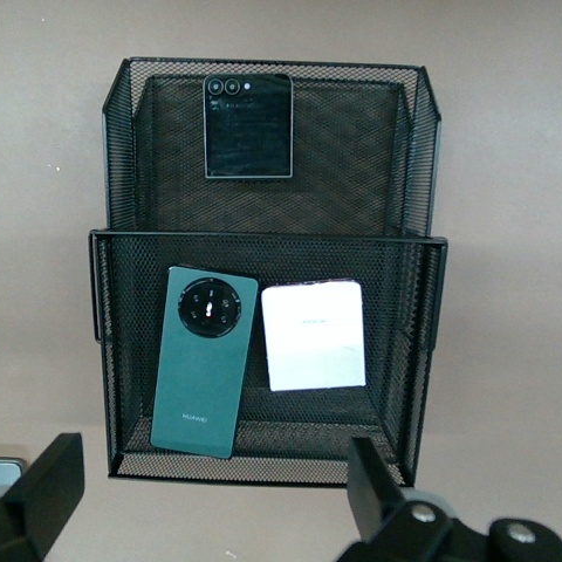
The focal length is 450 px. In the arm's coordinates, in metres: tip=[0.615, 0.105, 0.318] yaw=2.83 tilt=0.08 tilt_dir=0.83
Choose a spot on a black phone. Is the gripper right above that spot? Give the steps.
Black phone: at (248, 108)
Going straight down, the gripper lands at: (241, 315)
Error right in the picture ≈ 0.006 m
Error up in the picture ≈ 0.160 m
Picture right, in the arm's axes = (cos(yaw), sin(yaw)) = (cos(2.83), sin(2.83)) = (-0.952, 0.307)
Picture up, in the arm's axes = (-sin(yaw), cos(yaw)) = (-0.307, -0.952)
Move = error right × picture right + error up × picture up = 0.006 × (-0.952, 0.307) + 0.160 × (-0.307, -0.952) = (-0.055, -0.150) m
Target = tip + move = (0.615, 0.105) + (-0.055, -0.150) = (0.560, -0.045) m
Length of the move = √((-0.055)² + (-0.150)²) = 0.160 m
Lined up (within 0.02 m)? 0.160 ≥ 0.02, so no
